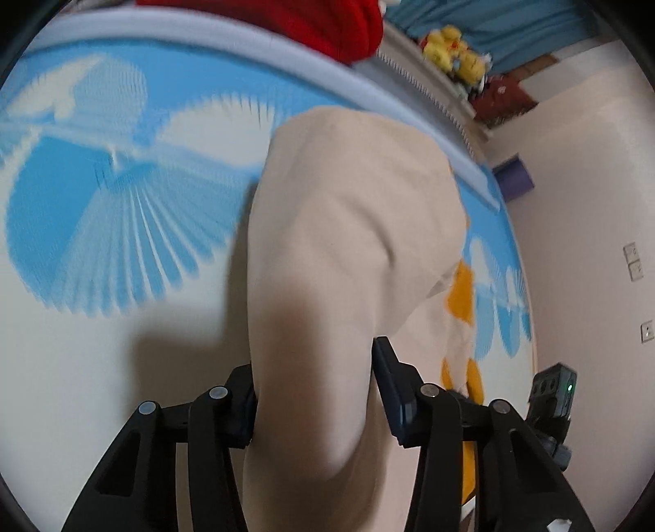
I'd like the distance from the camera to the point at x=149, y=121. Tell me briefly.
The point at x=149, y=121 sits about 17.6 cm away.

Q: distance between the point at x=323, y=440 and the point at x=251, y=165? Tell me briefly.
~25.3 cm

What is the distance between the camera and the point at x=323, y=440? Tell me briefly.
I'd estimate 7.4 cm.

